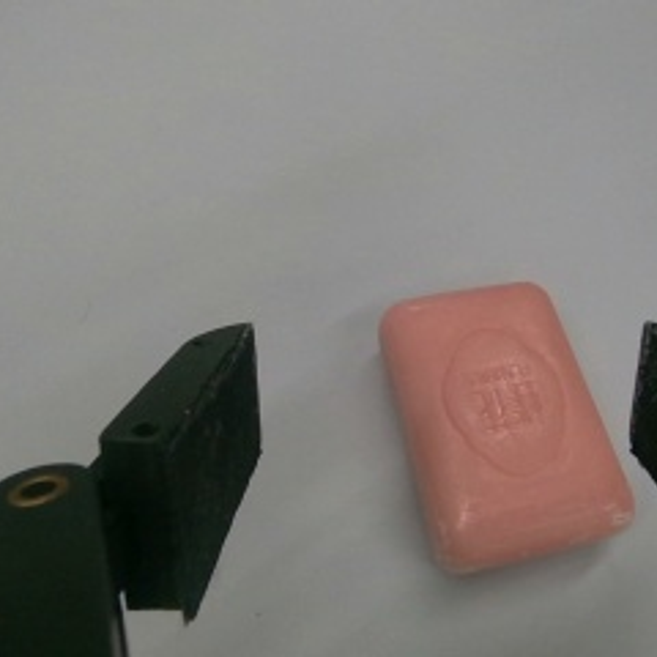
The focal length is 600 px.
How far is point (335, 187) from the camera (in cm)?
23.2
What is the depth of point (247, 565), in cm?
16.4
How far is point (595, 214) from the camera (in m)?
0.230
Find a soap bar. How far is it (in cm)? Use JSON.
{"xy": [526, 496], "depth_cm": 14.8}
